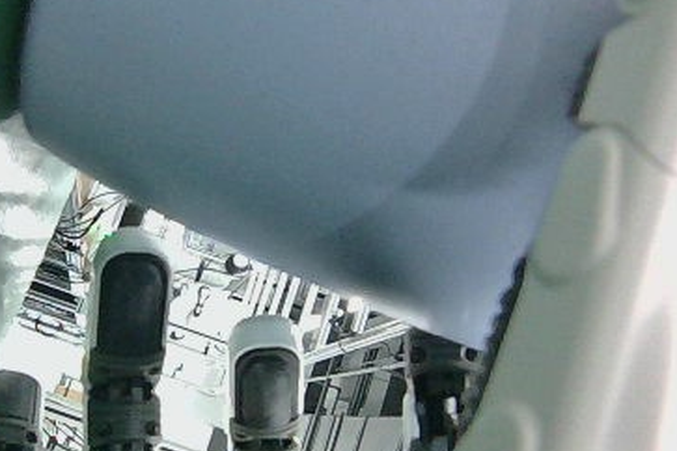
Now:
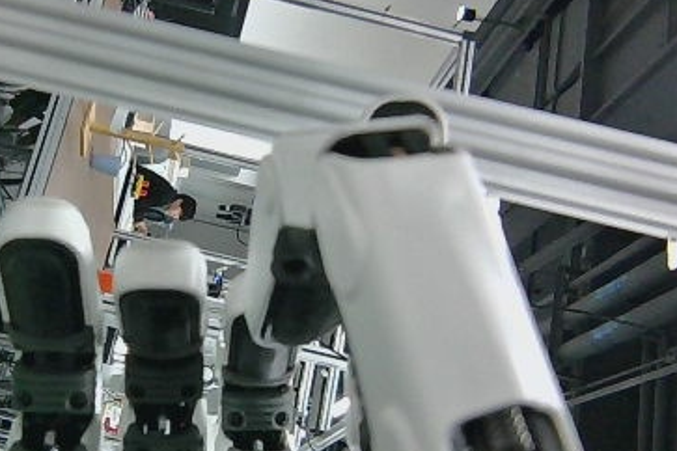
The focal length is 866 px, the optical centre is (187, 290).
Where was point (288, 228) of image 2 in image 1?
moved
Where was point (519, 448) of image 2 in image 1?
on the gripper
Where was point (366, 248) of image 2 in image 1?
moved
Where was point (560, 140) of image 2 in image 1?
out of view
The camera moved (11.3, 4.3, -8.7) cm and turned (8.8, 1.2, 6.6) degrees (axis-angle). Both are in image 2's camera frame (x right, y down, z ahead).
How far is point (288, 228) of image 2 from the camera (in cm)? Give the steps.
In image 1: it moved, so can't triangulate
Depth ≈ 15.0 cm
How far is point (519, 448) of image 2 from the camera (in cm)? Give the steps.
In image 1: it moves with the camera, so can't triangulate
Depth ≈ 10.6 cm
